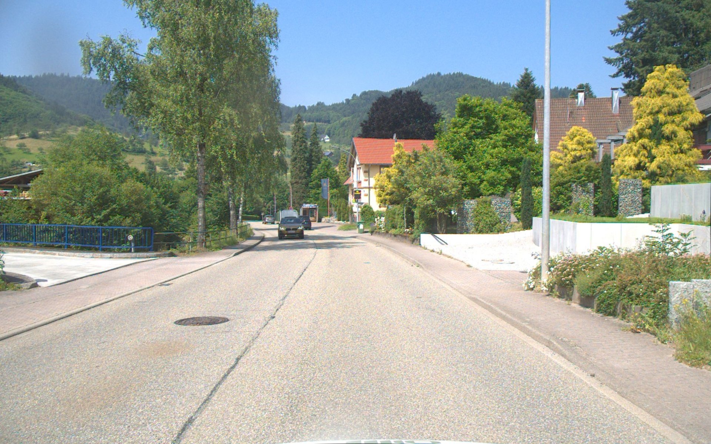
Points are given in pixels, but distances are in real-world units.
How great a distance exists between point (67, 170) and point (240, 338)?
31911 mm

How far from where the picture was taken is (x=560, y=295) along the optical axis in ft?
35.7

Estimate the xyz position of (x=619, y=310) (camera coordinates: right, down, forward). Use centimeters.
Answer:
(373, 127, 863)

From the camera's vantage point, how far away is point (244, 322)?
8.93 m

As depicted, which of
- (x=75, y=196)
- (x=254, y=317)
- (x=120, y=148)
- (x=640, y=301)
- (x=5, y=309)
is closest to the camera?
(x=640, y=301)

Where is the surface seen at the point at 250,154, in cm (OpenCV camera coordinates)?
(-708, -389, 3802)

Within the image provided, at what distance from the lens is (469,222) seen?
3049 cm

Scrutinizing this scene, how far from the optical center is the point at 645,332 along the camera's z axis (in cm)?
747

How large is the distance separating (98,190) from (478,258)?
2402 cm

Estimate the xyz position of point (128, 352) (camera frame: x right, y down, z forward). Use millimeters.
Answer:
(-2732, 1494, 7012)

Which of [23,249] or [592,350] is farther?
[23,249]

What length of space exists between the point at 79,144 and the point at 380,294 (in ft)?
114

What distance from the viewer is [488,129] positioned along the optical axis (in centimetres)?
4061

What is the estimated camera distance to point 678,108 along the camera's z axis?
1169 inches

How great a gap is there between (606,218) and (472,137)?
16.9m

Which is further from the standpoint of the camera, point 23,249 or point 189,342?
point 23,249

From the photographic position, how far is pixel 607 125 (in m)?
59.0

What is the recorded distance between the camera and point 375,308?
34.2 feet

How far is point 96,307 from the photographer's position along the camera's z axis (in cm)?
1085

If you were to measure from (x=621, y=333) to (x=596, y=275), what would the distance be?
6.34 ft

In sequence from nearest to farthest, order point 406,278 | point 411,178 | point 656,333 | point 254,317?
point 656,333 → point 254,317 → point 406,278 → point 411,178

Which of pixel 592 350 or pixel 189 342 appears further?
pixel 189 342

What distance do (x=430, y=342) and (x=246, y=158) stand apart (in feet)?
108
